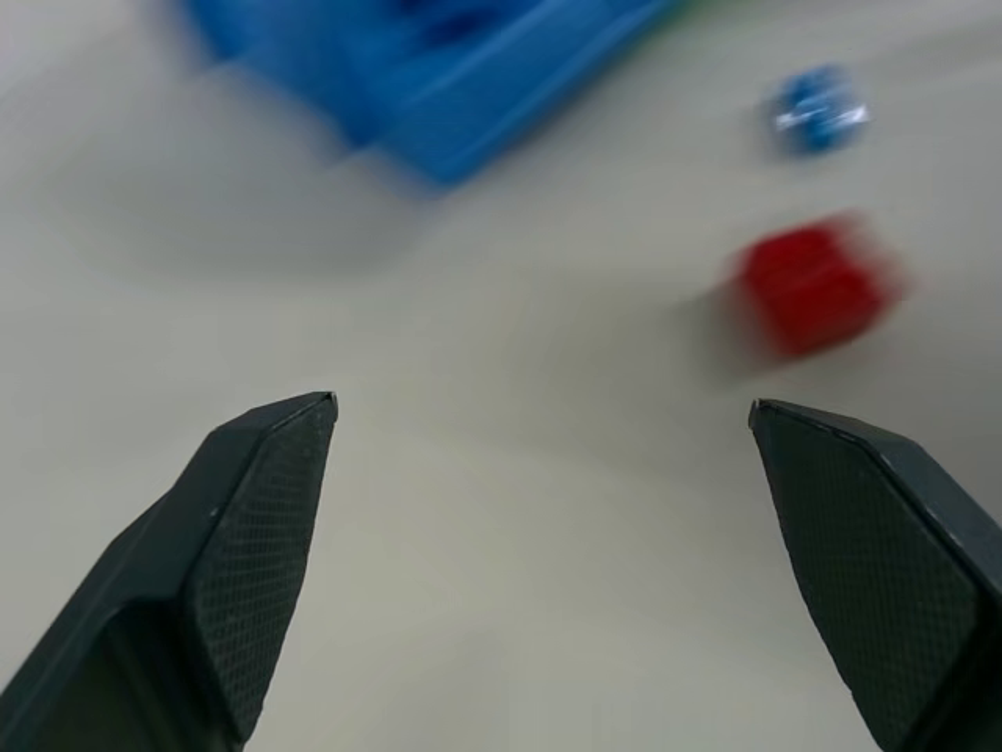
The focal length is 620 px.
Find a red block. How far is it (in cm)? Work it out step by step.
Location: (816, 281)
Edge pixels: (797, 229), (839, 342)
Span in the image = sqrt((839 - 797)^2 + (342 - 229)^2) = 121 px
True span: about 3.6 cm
Depth = focal length * true span / span in the image = 620 * 3.6 / 121 = 18.4 cm
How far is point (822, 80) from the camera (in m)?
0.230
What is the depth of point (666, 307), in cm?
18.9
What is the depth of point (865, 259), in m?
0.175
